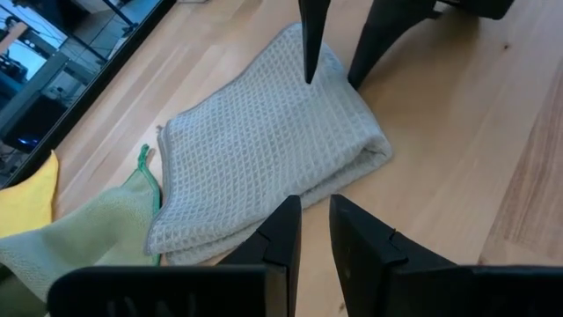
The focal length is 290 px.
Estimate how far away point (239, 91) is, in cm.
31.5
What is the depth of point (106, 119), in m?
0.457
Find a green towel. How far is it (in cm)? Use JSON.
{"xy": [97, 237], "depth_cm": 27.4}
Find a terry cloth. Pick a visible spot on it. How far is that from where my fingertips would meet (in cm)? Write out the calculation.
Where the fingertips would meet: pixel (310, 211), depth: about 11.0 cm
Terry cloth: pixel (280, 137), depth: about 25.0 cm
Ahead = object depth - fingertip depth = 25.0 - 11.0 = 14.0 cm
Right of the fingertips: about -1.3 cm
Down from the fingertips: about -4.0 cm
Distance = sqrt(ahead^2 + right^2 + down^2) = sqrt(14.0^2 + (-1.3)^2 + (-4.0)^2) = 14.6 cm
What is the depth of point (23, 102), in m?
2.342
